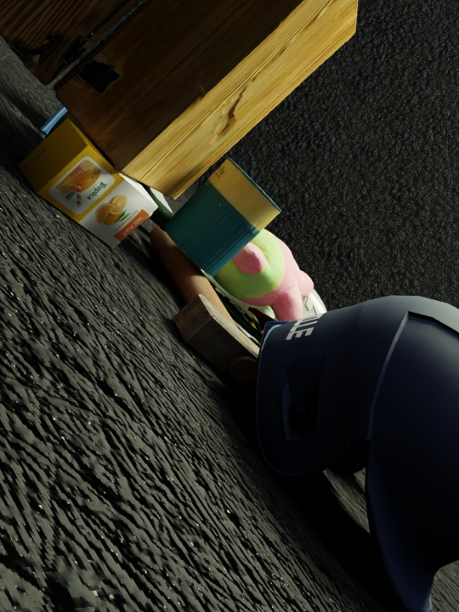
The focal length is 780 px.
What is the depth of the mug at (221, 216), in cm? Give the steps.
Edges: (184, 254), (257, 184)
Real size across the line of sight ≈ 11.2 cm
Apparent size = √((257 − 184)² + (254 − 184)²) = 101 px
Depth = focal length × real size ÷ apparent size = 780 × 11.2 ÷ 101 = 86.5 cm
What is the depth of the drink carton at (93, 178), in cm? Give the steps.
Edges: (40, 143), (134, 230)
Real size across the line of sight ≈ 11.4 cm
Apparent size = √((134 − 40)² + (230 − 143)²) = 128 px
Depth = focal length × real size ÷ apparent size = 780 × 11.4 ÷ 128 = 69.5 cm
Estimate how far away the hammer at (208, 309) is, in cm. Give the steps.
Edges: (150, 242), (255, 377)
Real size across the line of sight ≈ 18.6 cm
Apparent size = √((255 − 150)² + (377 − 242)²) = 171 px
Depth = focal length × real size ÷ apparent size = 780 × 18.6 ÷ 171 = 84.8 cm
